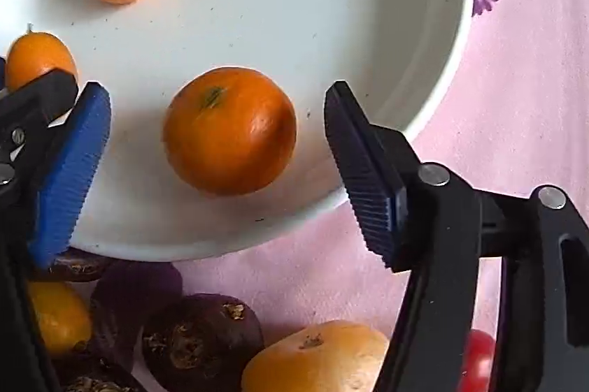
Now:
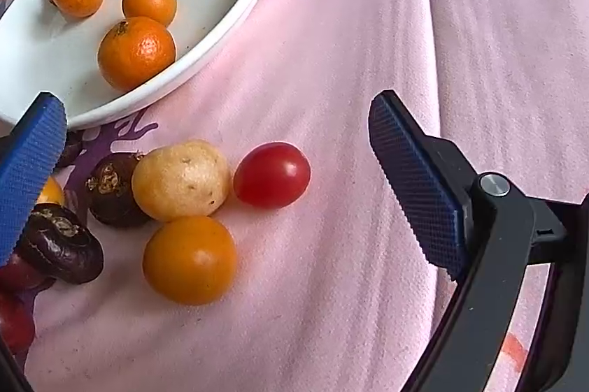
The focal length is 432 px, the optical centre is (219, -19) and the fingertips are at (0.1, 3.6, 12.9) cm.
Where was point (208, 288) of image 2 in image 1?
out of view
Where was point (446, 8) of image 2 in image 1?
out of view
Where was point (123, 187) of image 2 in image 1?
[215, 365]
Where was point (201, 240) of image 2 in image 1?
out of view
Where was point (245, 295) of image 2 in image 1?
out of view
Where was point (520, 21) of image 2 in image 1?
out of view
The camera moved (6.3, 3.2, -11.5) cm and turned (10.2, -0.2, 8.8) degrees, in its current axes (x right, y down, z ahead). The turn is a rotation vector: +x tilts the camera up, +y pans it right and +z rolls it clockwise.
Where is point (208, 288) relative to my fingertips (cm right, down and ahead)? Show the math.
Match in image 1: out of view, so can't triangulate
Estimated depth ≈ 12.9 cm
Right of the camera ≈ -0.4 cm
Down from the camera ≈ 11.3 cm
Offset = (right, down, depth) - fingertips = (-0.4, 11.3, 12.9) - (0.1, 3.6, 12.9) = (-0.5, 7.7, 0.0) cm
Would closing now pinch that exact spot? no
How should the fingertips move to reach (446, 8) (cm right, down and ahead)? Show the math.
Match in image 1: out of view, so can't triangulate
Estimated depth ≈ 19.7 cm
Right of the camera ≈ 11.5 cm
Down from the camera ≈ 1.4 cm
Offset = (right, down, depth) - fingertips = (11.5, 1.4, 19.7) - (0.1, 3.6, 12.9) = (11.4, -2.2, 6.8) cm
Would closing now pinch that exact spot? no
